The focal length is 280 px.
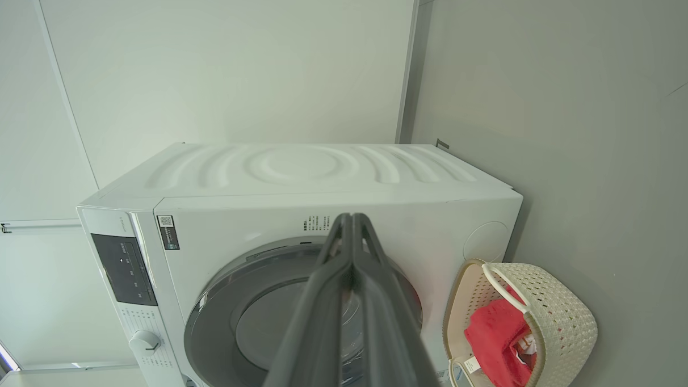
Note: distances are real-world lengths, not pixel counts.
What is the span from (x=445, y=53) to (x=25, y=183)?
1.289 m

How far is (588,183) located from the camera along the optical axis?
0.375 metres

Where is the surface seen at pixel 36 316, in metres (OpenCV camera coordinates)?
(-1.173, 0.464, 0.961)

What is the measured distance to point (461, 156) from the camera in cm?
70.7

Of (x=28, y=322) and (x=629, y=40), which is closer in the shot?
(x=629, y=40)

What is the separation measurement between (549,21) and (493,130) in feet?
0.700

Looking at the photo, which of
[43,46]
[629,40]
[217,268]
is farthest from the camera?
[43,46]

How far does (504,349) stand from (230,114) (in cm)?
90.9

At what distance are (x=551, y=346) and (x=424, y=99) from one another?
767mm

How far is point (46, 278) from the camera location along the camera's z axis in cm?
92.6

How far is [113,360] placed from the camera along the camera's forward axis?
1.082 meters

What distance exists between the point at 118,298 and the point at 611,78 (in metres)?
0.728

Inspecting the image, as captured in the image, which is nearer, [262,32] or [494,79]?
[494,79]

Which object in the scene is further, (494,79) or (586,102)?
(494,79)

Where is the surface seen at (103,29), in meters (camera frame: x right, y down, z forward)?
(-0.649, -0.442, 0.759)

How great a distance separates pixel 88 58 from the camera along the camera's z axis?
77.1 centimetres

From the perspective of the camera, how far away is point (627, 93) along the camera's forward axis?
0.305 meters

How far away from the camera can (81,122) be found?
812 millimetres

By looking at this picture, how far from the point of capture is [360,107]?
94.6 cm

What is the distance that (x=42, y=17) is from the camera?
28.43 inches

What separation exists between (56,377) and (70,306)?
40.2 centimetres

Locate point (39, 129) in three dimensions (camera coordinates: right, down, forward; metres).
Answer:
(-0.894, -0.192, 0.794)

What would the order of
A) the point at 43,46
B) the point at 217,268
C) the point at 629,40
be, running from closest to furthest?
the point at 629,40
the point at 217,268
the point at 43,46
